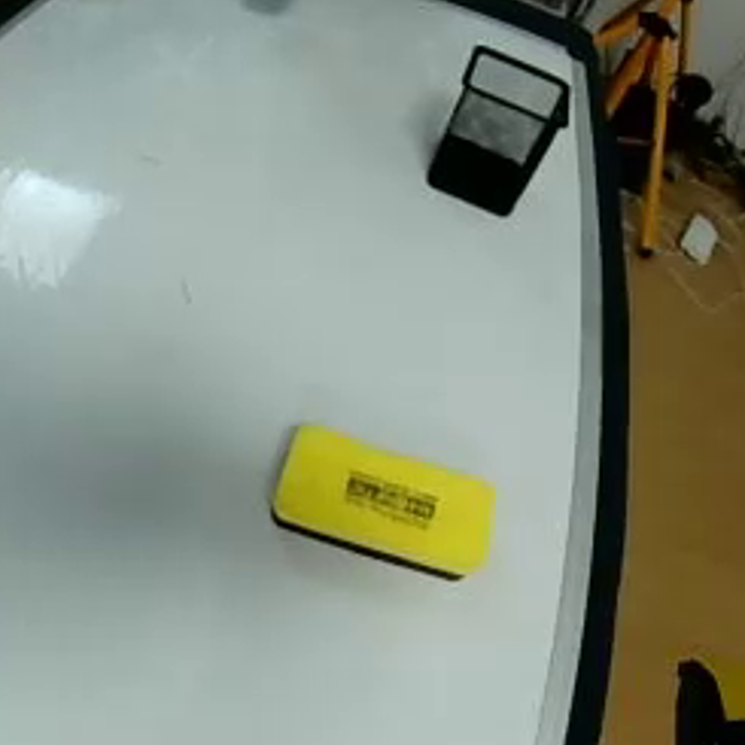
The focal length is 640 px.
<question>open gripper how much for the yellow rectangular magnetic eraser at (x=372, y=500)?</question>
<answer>~2.1 inches.</answer>
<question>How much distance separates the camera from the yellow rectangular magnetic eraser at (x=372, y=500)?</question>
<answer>~12.2 inches.</answer>
